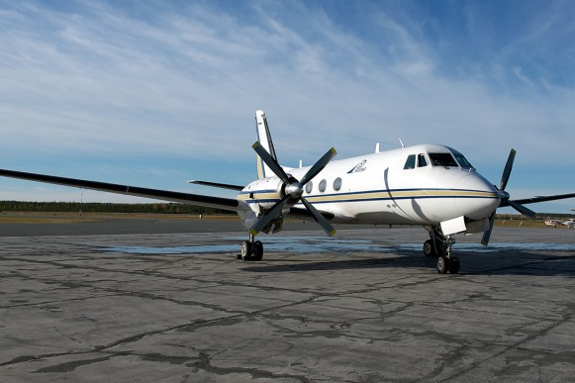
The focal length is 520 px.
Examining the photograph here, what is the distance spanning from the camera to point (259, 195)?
17272 mm

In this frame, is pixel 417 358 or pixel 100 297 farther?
pixel 100 297

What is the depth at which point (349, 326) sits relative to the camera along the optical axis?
7537mm

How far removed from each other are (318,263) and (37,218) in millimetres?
58100

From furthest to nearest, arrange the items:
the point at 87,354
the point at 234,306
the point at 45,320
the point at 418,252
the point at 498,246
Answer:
1. the point at 498,246
2. the point at 418,252
3. the point at 234,306
4. the point at 45,320
5. the point at 87,354

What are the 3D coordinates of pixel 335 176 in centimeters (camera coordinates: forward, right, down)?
(1899, 173, -54)

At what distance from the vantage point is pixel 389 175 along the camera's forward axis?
16118 mm

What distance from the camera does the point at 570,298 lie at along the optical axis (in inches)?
415

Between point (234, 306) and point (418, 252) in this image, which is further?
point (418, 252)

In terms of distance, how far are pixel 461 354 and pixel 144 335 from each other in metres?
3.96

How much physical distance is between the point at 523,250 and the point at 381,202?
1143cm

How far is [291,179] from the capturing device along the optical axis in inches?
639

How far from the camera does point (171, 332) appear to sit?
274 inches

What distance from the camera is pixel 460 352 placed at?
6.13m

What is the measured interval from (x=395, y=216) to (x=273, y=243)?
1233cm

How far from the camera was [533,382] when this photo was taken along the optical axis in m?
5.04

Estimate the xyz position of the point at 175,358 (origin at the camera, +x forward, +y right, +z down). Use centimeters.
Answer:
(569, -123, 184)

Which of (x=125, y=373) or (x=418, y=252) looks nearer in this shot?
(x=125, y=373)

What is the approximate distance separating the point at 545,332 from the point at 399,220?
925cm

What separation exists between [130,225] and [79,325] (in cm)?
4279

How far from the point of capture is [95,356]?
18.7 ft

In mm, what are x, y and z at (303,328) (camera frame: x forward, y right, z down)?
(7346, 224, 1933)

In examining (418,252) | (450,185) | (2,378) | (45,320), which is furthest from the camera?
(418,252)
